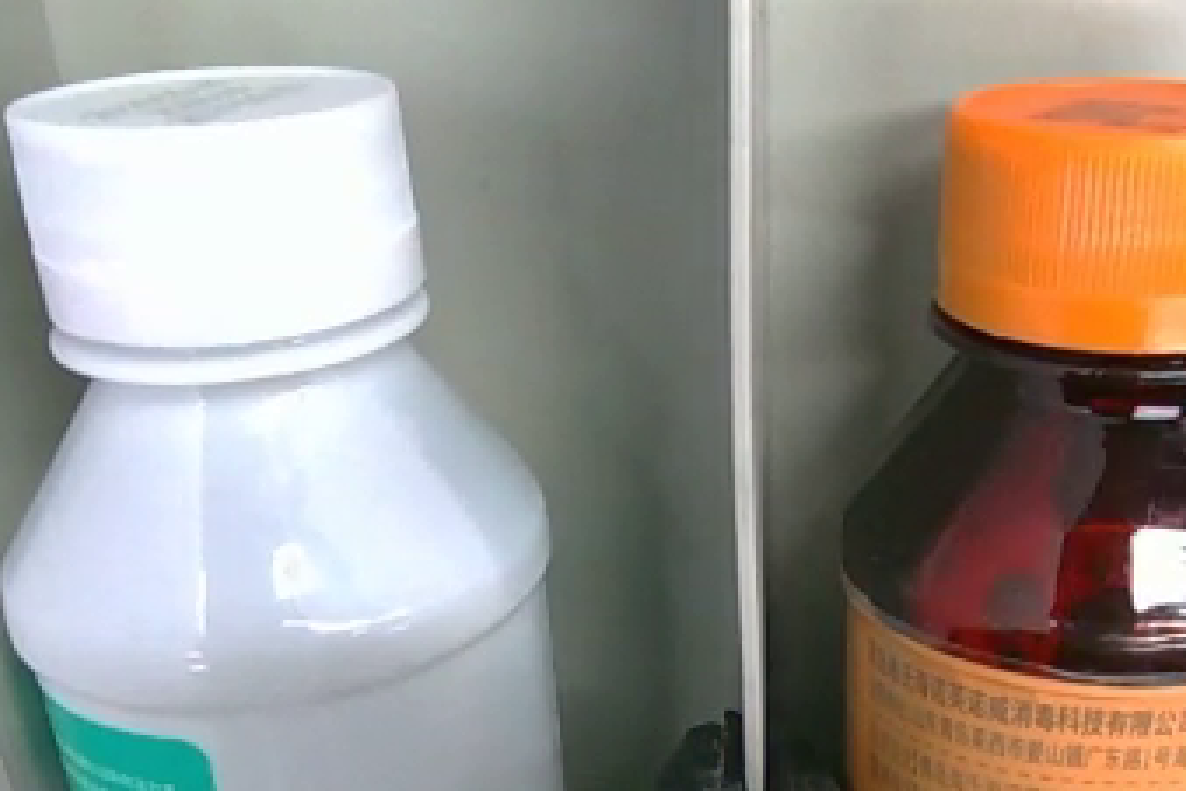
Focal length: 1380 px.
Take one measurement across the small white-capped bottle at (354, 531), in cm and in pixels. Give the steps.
Physical size: about 4.6 cm
Edge pixels: (8, 553), (543, 519)
Apparent size = sqrt((543 - 8)^2 + (553 - 519)^2) = 536 px
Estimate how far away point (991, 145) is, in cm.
10.5
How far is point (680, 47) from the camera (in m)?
0.13
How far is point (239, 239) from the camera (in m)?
0.10
